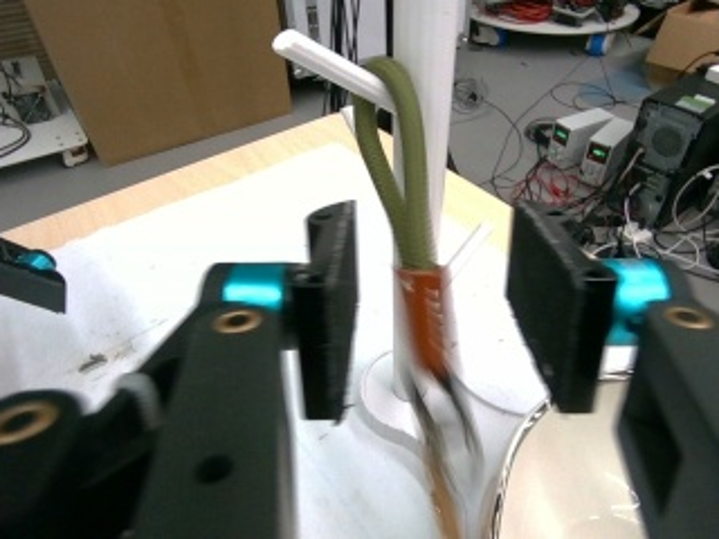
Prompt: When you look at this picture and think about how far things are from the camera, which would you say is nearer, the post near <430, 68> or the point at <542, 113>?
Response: The post near <430, 68> sits closer.

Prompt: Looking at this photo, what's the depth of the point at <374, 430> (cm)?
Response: 27.7 centimetres or so.

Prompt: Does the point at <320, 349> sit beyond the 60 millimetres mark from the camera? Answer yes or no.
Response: Yes.

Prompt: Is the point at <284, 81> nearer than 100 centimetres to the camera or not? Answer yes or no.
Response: No.

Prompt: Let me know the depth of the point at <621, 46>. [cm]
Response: Looks like 250.4 centimetres.

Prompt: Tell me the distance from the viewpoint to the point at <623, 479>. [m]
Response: It's 0.203 metres away.

